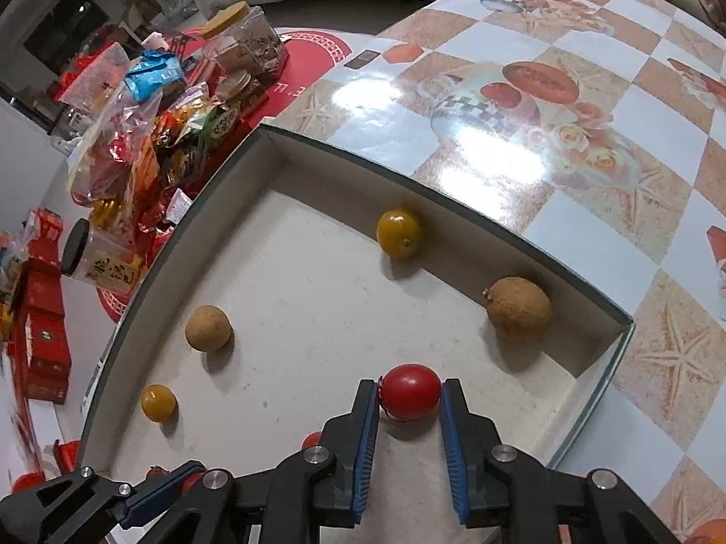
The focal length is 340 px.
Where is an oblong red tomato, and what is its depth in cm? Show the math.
Position in the image: (411, 399)
Endpoints: (409, 363), (409, 421)
Size in pixels = 421 - 363 = 58 px
Actual size: about 2.2 cm
Distance from the camera = focal length * actual size / size in pixels = 340 * 2.2 / 58 = 12.9 cm
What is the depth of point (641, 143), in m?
0.145
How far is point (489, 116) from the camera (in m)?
0.169
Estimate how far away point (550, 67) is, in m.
0.170
